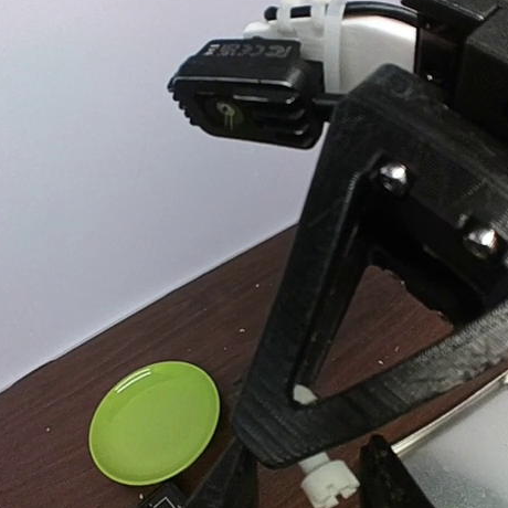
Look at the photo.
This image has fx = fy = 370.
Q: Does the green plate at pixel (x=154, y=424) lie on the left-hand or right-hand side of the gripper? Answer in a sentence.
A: The green plate at pixel (x=154, y=424) is positioned to the gripper's left.
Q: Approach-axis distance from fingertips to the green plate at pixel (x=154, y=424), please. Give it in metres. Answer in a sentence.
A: Along where the gripper points, the separation between its tips and the green plate at pixel (x=154, y=424) is 0.169 metres.
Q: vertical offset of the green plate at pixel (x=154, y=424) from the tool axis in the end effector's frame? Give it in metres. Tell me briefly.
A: You'd move 0.201 metres down.
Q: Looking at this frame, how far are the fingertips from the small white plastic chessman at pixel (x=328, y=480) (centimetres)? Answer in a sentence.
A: The Euclidean distance from the gripper fingertips to the small white plastic chessman at pixel (x=328, y=480) is 2.4 centimetres.
